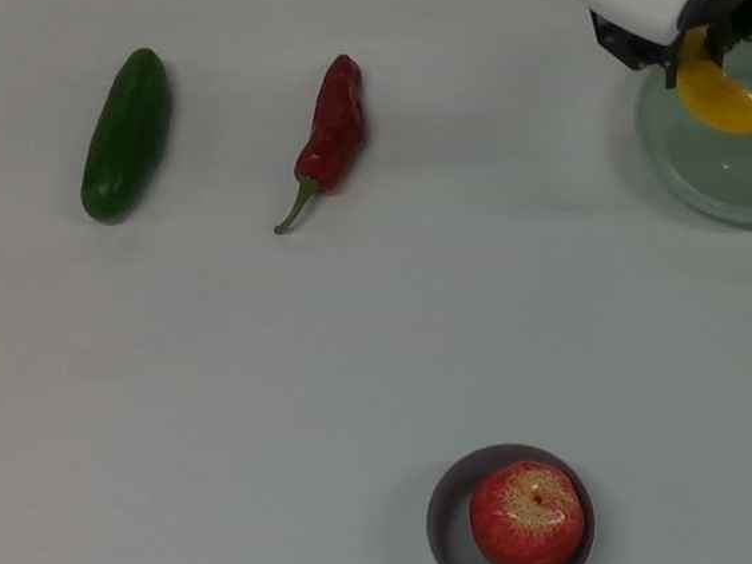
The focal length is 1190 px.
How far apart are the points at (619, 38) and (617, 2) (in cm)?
12.6
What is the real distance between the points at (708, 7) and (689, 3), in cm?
7.2
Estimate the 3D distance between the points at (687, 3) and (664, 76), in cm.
20.0
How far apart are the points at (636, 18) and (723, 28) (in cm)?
15.2
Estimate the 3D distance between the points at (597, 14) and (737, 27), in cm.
10.4
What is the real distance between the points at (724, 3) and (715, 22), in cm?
5.0
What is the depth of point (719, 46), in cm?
81.3
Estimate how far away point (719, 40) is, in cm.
79.6
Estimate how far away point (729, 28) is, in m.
0.783
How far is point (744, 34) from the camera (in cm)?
80.6
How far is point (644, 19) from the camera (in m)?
0.649
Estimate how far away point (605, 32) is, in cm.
76.8
